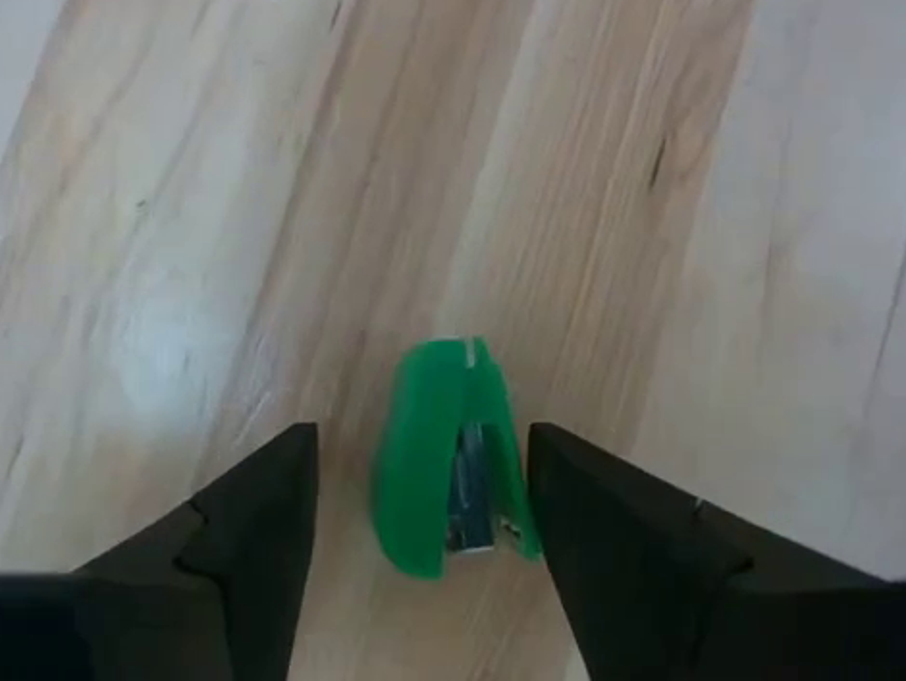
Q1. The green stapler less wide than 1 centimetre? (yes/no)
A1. No.

